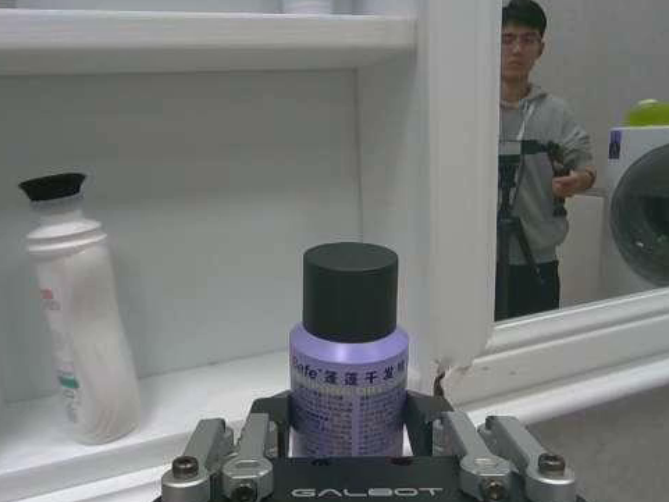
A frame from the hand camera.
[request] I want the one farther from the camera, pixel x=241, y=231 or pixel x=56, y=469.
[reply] pixel x=241, y=231
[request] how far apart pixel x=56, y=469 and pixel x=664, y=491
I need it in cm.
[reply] 68.1
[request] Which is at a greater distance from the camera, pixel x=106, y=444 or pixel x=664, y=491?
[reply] pixel x=664, y=491
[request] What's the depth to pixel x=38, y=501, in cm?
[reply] 29.7
